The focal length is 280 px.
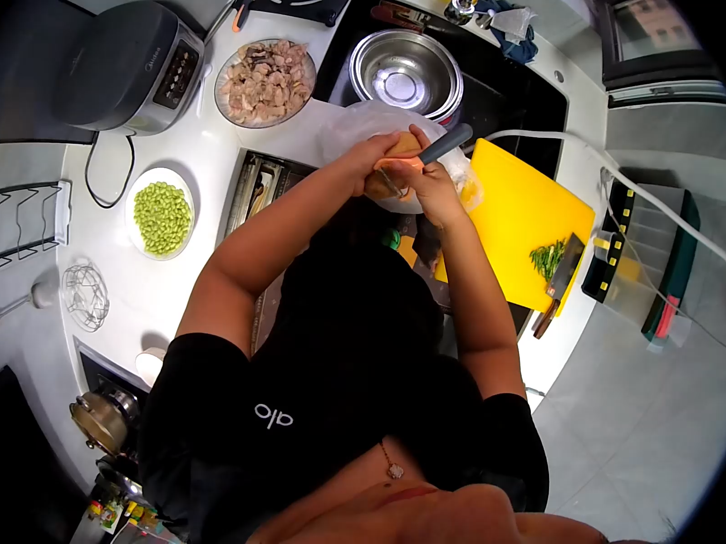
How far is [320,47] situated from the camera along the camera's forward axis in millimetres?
437

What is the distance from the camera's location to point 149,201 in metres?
0.470

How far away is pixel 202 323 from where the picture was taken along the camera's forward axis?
25.3 centimetres

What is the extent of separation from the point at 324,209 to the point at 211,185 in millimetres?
328

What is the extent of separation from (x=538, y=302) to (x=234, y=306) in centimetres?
71.8

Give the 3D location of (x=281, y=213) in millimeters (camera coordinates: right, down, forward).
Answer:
(-96, -70, 320)

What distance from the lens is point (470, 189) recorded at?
52.3cm

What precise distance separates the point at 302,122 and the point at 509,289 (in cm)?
60.0

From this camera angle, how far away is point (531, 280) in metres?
0.615

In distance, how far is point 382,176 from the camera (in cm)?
35.7

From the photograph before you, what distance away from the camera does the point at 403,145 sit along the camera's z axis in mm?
375

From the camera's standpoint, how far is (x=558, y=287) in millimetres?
645

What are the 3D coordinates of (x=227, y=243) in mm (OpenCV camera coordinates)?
(-167, -35, 317)

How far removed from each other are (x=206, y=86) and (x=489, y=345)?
2.301 feet

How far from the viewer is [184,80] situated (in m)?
0.337

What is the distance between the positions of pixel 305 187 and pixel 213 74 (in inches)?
16.29

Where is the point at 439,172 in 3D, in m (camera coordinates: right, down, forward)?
(0.104, -0.133, 0.351)

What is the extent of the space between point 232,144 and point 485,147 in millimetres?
524
